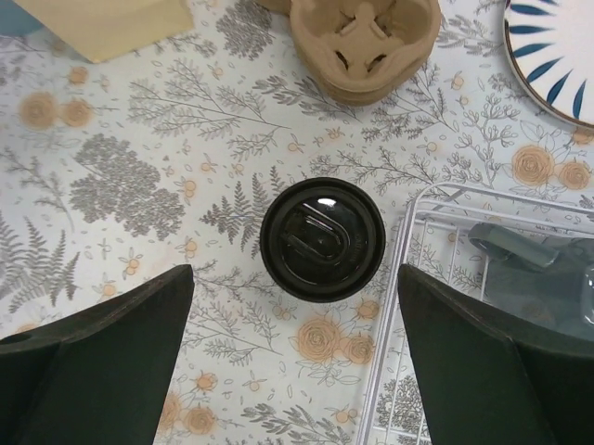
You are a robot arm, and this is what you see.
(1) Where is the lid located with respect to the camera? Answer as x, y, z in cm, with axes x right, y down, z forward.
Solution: [1.7, 0.5, 24.9]
